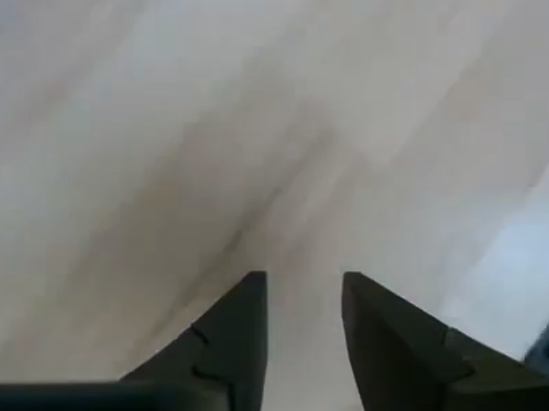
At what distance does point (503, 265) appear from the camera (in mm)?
126

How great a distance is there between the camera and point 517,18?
0.118 meters

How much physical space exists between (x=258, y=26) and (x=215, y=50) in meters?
0.011

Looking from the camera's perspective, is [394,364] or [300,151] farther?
[300,151]

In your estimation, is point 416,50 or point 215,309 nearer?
point 215,309

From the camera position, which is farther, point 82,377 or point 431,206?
point 431,206

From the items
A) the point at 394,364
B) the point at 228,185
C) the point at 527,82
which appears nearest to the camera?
the point at 394,364

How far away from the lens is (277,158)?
102 millimetres

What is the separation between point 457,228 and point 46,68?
10.6 centimetres

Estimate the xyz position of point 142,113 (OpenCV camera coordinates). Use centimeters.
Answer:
(-2.8, -2.0, 9.4)

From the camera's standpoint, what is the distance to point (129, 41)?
9.2 centimetres

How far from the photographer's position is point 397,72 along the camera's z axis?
108mm

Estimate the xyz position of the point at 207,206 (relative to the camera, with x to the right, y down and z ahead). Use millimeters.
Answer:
(-15, 0, 96)

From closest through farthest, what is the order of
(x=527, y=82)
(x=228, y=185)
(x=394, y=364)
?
(x=394, y=364) < (x=228, y=185) < (x=527, y=82)

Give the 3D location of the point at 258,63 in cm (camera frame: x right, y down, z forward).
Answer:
(-0.4, -3.1, 9.7)

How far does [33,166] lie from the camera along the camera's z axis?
89 millimetres

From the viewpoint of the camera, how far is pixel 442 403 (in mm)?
58

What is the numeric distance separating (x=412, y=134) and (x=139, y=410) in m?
0.097

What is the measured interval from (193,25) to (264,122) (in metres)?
0.025

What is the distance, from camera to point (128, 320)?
0.301ft

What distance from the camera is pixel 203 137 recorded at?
3.75 inches

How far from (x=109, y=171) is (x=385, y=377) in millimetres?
69
